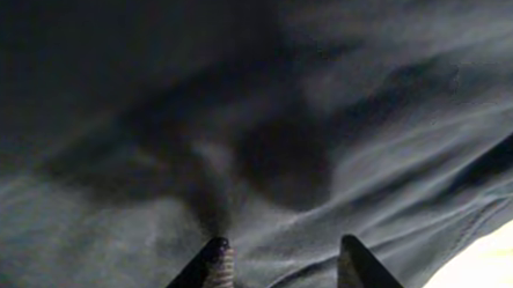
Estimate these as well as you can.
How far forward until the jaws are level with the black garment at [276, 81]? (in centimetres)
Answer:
About 2.1cm.
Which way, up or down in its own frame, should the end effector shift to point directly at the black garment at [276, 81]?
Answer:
Up.
